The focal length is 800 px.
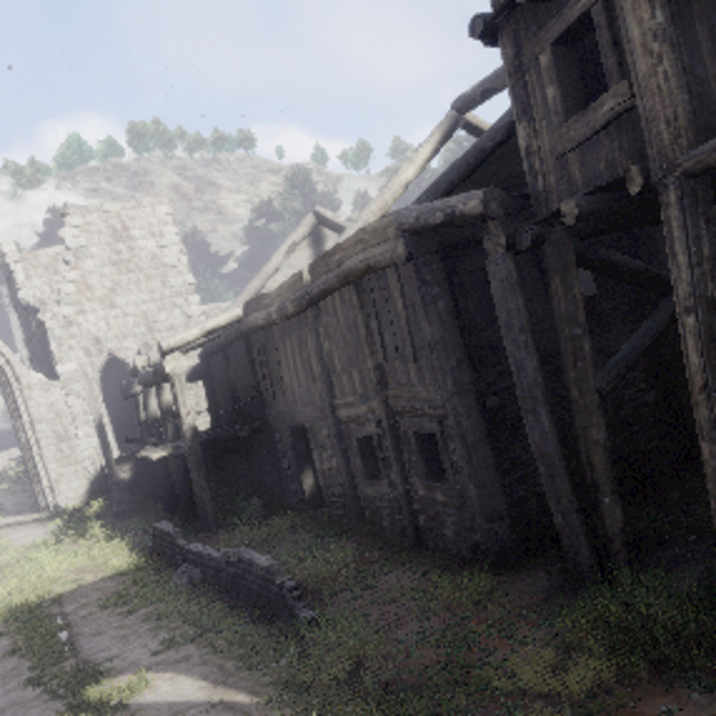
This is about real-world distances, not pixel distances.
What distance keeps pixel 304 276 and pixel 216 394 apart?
30.2 feet

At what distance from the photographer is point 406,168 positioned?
18719mm

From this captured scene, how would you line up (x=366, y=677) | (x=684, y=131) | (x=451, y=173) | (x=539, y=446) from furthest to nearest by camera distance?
(x=451, y=173) → (x=539, y=446) → (x=366, y=677) → (x=684, y=131)

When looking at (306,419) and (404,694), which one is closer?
(404,694)

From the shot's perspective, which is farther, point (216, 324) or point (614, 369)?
point (216, 324)

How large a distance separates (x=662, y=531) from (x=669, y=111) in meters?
6.10

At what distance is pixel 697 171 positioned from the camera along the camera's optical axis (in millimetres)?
8458

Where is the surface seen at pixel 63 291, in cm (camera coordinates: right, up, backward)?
(-1098, 234, -3123)

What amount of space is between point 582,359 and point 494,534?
3.40 metres

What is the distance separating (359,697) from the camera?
29.7 feet

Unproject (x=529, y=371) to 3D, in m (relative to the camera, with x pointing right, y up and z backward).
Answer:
(2.39, -0.23, -10.92)

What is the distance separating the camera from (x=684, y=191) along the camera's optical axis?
861cm

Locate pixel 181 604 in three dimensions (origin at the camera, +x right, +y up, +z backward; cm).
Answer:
(-318, -454, -1446)

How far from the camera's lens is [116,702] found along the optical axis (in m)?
10.5

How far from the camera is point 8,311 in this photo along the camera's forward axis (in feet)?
226

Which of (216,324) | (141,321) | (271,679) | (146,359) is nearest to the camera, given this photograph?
(271,679)

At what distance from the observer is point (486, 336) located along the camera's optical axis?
1328 cm

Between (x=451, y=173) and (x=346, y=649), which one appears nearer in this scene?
(x=346, y=649)

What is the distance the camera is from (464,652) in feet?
31.4

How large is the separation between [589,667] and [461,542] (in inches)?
216

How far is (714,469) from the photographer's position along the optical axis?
28.4 ft

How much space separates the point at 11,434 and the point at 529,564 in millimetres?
57525

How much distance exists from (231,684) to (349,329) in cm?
775
